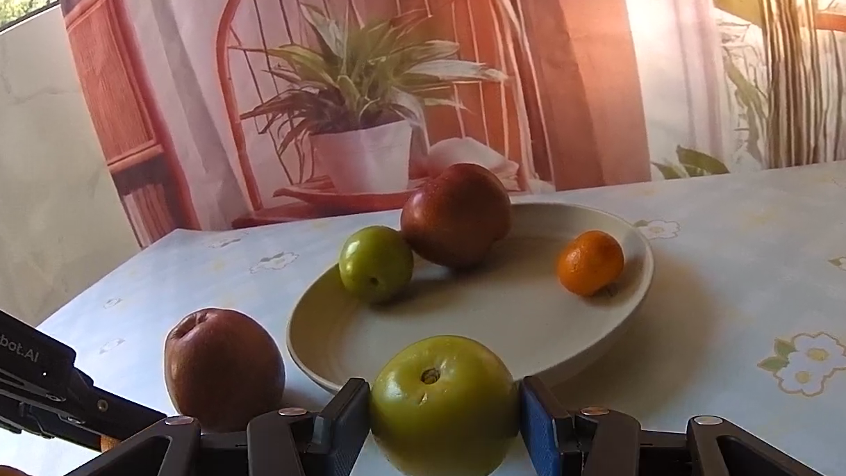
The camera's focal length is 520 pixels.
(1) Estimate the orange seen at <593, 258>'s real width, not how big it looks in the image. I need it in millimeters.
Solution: I'd estimate 36 mm.
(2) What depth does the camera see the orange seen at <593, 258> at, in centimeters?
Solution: Estimated at 25.3 cm.
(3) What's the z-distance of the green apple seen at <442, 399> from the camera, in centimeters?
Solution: The depth is 12.4 cm.
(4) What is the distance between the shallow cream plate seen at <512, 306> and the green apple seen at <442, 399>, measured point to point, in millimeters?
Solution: They're about 160 mm apart.
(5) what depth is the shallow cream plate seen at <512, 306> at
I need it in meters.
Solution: The depth is 0.279 m.
